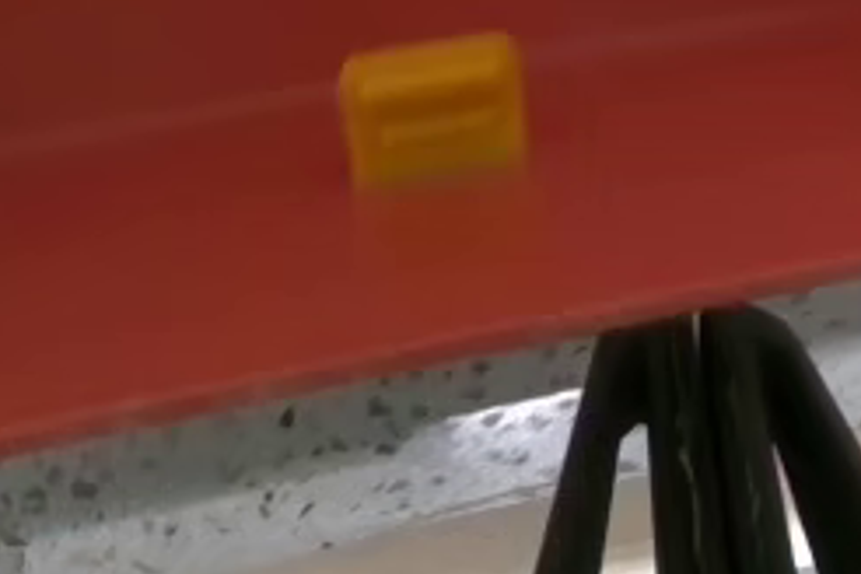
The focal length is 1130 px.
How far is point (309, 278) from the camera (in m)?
0.083
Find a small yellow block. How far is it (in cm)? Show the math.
Pixel: (428, 92)
Endpoints: (344, 124), (520, 95)
Span in pixels = √((520 - 344)² + (124 - 95)²) = 178 px
Physical span ≈ 1.5 cm
Distance = focal length × physical span / span in pixels = 1130 × 1.5 / 178 = 9.5 cm
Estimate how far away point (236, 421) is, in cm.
14.1
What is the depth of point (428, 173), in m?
0.097
